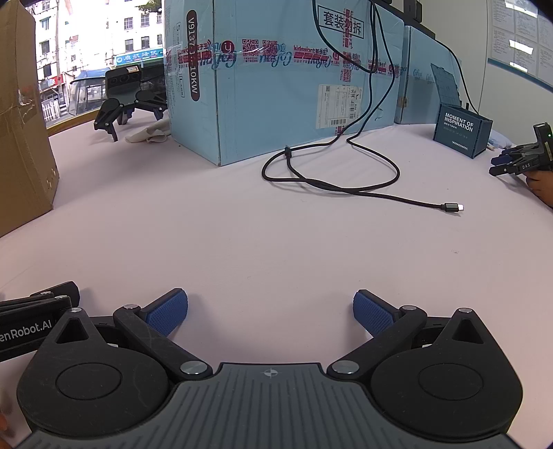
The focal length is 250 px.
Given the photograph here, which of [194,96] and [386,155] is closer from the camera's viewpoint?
[194,96]

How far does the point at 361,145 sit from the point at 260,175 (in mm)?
210

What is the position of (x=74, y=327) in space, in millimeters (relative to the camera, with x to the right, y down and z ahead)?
(-69, 34, 67)

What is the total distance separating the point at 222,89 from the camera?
25.7 centimetres

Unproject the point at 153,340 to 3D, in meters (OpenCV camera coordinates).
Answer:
(-0.035, 0.033, 0.068)

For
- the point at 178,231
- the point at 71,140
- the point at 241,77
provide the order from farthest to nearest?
1. the point at 71,140
2. the point at 241,77
3. the point at 178,231

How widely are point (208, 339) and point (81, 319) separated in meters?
0.076

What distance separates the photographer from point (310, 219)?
0.735 ft

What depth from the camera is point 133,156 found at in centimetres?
36.1

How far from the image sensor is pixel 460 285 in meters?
0.158

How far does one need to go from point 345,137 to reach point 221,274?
36.4 centimetres

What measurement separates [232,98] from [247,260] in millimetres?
199

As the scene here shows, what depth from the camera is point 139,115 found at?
2.065ft

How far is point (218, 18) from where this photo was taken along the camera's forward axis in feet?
0.667

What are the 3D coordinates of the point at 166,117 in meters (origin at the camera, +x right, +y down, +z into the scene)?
(-0.234, -0.259, 0.513)

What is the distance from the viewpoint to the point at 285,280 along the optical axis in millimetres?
168

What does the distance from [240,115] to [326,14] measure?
0.718 ft

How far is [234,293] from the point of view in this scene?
159 millimetres

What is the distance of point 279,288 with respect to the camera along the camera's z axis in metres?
0.163

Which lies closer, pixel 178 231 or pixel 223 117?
pixel 178 231

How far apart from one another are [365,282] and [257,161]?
0.721 ft

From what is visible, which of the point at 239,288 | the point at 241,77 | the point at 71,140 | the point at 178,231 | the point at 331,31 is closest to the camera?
the point at 239,288

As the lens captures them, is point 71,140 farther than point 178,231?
Yes
